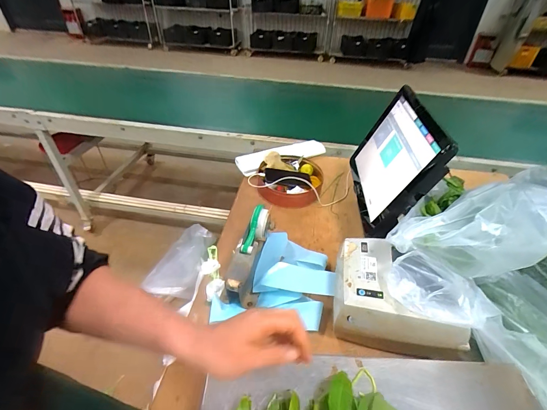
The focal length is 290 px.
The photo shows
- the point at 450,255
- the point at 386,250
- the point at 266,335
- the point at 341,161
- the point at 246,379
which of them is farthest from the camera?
the point at 341,161

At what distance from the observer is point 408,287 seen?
493mm

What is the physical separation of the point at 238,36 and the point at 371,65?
1.167 metres

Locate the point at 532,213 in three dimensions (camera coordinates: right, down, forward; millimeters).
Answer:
(405, 13, 450)

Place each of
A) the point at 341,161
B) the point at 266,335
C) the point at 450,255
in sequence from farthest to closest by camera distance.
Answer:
the point at 341,161
the point at 450,255
the point at 266,335

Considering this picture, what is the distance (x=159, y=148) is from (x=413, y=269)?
1.609 metres

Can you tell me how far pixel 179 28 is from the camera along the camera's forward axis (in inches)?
57.54

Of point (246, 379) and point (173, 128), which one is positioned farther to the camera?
point (173, 128)

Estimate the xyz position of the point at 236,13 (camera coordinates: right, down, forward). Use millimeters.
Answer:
(-157, -817, 1229)

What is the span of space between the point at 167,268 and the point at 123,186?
0.620 m

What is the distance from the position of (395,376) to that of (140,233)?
1556 millimetres

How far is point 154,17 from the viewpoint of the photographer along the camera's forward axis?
4.282 feet

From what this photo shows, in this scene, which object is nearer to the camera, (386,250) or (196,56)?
(386,250)

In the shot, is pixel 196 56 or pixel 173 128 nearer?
pixel 173 128

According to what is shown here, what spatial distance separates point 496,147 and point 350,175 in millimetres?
993

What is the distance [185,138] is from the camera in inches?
44.16

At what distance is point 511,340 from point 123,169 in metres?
1.891

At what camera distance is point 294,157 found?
39.66 inches

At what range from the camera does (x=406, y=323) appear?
0.509 m

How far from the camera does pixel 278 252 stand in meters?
0.764

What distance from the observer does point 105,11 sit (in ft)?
4.806

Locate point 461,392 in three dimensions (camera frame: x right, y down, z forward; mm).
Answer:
(277, 277, 424)

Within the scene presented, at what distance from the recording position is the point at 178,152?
1.757 metres
